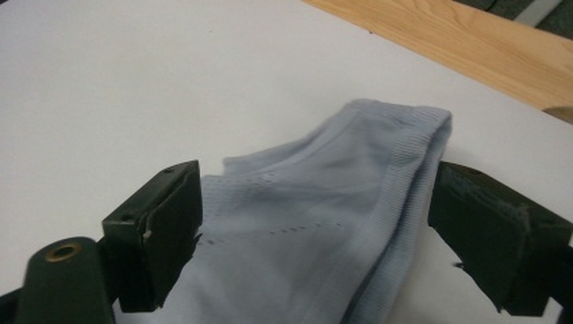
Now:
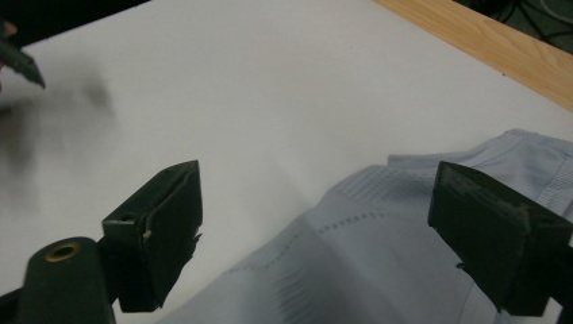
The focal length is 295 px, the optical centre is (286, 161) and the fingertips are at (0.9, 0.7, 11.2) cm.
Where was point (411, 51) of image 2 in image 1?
[276, 23]
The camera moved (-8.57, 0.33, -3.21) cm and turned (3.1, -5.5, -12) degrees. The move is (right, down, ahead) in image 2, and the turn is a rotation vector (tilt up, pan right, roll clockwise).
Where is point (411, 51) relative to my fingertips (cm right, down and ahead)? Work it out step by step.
Match in image 1: (276, 23)
Lens distortion: small
Corrected for the turn = (276, 23) rotated by (-3.1, 5.5, 12) degrees = (331, 45)
Shift in x = 331 − 411 = -80 px
Pixels from centre = 331 − 286 = 45 px
Depth = (focal length × move right − pixels from centre × move ahead) / shift = (295 × (-8.57) − 45 × (-3.21)) / (-80) = (-2528.15 − (-144.45)) / (-80) = -2383.7 / (-80) = 29.8 cm
Right of the camera = (x − centre x) × depth / focal length = (411 − 286) × 29.8 / 295 = 12.6 cm
Down from the camera = (y − centre y) × depth / focal length = (51 − 161) × 29.8 / 295 = -11.1 cm
From the fingertips = (right, down, depth) − fingertips = (12.6, -11.1, 29.8) − (0.9, 0.7, 11.2) = (11.7, -11.8, 18.6) cm
Would closing now pinch that exact spot? no
